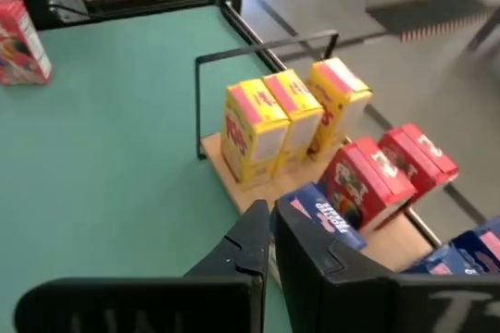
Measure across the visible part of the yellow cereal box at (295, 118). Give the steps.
Physical size ≈ 11.8 cm
Edge pixels: (289, 69), (301, 161)
Size in the image = √((301 - 289)² + (161 - 69)²) = 93 px
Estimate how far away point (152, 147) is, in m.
0.47
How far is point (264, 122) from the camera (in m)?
0.30
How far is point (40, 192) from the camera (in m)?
0.40
